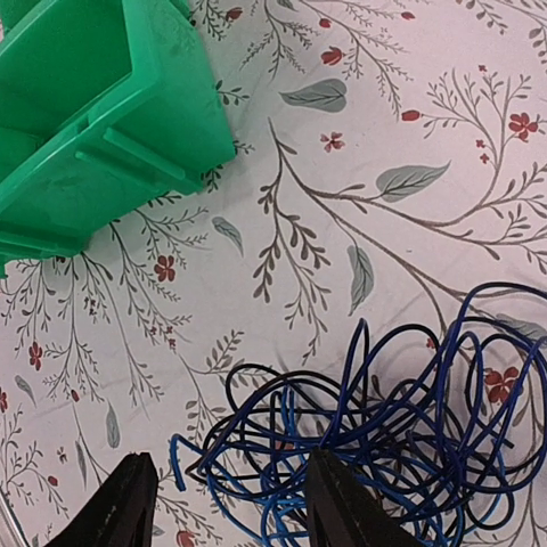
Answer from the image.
gripper to the green bin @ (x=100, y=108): go left or go right?
a: right b: left
Answer: b
How far ahead, along the approach direction, is the green bin from the gripper fingers?
a: 3.9 cm b: 7.0 cm c: 1.2 cm d: 2.2 cm
Answer: b
As seen by the hand camera, should the hand move up or down to line up on the green bin?
a: up b: down
Answer: a
